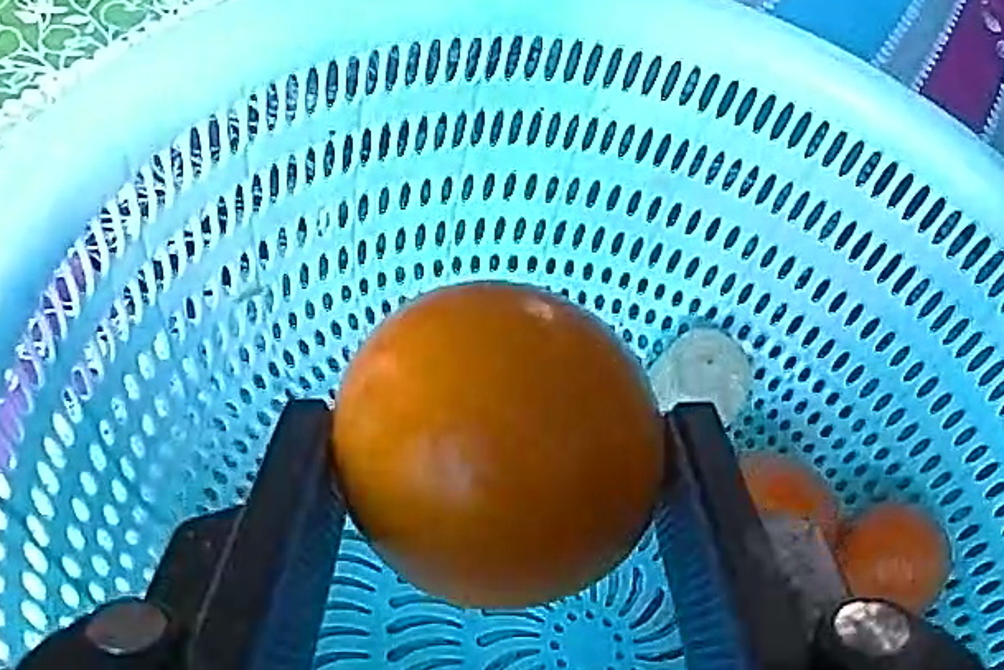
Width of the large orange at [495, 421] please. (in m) roughly 0.036 m
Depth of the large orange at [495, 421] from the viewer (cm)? Around 10.3 cm.
